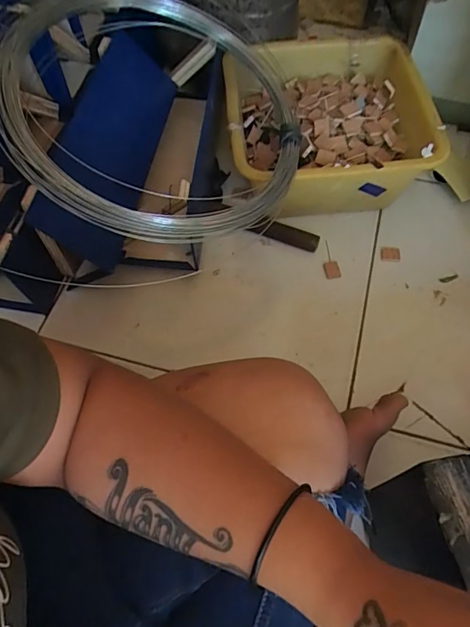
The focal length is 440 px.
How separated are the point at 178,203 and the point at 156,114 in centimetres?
21.8

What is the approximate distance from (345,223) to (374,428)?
327 millimetres

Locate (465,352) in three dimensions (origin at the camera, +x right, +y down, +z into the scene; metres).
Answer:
(0.285, 0.048, 0.543)

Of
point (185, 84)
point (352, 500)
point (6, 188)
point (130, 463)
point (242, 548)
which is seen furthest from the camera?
point (185, 84)

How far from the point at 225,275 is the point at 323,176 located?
182mm

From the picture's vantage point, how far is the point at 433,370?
53.2cm

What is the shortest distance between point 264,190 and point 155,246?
17.2 centimetres

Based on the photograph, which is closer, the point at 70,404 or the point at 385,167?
the point at 70,404

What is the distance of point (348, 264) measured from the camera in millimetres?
618

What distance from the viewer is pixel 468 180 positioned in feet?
2.25

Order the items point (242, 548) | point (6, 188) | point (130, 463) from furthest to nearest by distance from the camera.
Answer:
point (6, 188) > point (130, 463) > point (242, 548)

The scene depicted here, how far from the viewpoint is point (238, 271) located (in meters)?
0.61

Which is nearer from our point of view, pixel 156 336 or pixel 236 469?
pixel 236 469

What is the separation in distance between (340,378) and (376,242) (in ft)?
0.70

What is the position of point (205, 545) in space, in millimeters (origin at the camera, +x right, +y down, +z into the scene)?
(-16, 124, 238)

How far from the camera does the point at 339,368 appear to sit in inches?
21.44

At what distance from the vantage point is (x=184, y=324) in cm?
58.7

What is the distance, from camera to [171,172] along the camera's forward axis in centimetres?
67.1

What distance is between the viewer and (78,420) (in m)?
0.27

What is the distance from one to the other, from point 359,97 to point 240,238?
28.0 centimetres

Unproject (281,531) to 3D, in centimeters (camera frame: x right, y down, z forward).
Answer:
(2.4, 11.0, 22.5)

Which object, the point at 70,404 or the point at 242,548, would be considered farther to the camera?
the point at 70,404

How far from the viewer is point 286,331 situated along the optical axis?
0.57 meters
